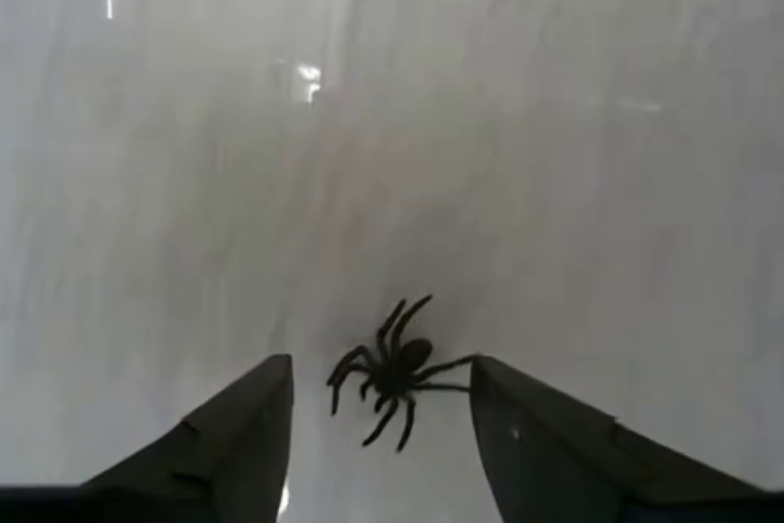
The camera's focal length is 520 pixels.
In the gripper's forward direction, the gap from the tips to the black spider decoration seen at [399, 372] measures 10 mm.
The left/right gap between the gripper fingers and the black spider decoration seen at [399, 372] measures 4 mm to the right.
